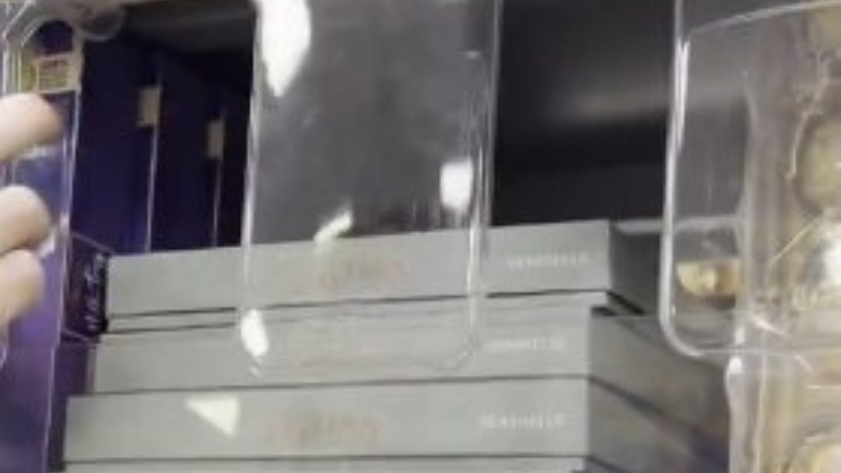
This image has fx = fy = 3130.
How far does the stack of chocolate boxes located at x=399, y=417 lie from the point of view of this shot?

Approximately 1124 mm.

